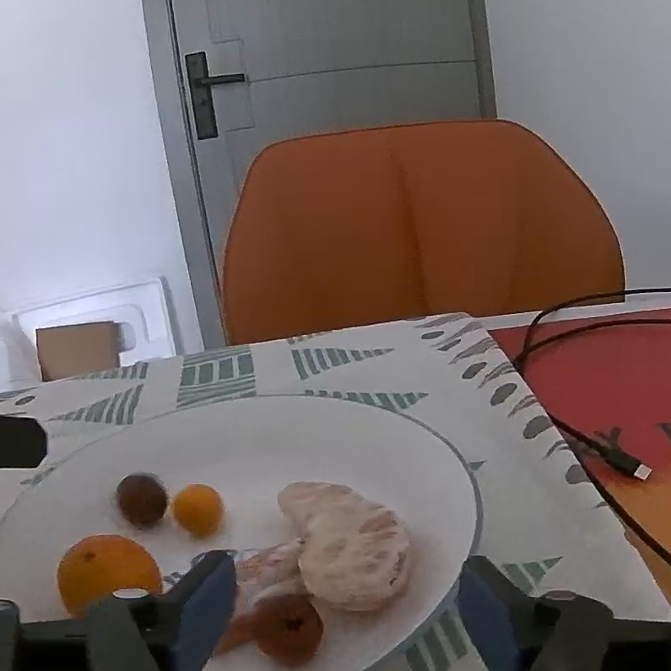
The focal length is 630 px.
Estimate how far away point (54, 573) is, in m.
0.249
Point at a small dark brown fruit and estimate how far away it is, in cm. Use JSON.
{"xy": [143, 500], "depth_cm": 28.3}
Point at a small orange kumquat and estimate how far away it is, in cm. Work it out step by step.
Position in the image: (197, 508)
Edge pixels: (177, 493), (220, 526)
Apparent size = √((220 - 177)² + (526 - 493)²) = 54 px
True size ≈ 2.5 cm
Depth = focal length × true size / apparent size = 630 × 2.5 / 54 = 29.2 cm
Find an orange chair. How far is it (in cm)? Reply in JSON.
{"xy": [419, 229], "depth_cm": 75.4}
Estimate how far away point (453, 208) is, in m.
0.742
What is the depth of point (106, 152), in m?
1.482
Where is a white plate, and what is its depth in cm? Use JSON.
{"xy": [411, 449], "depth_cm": 27.9}
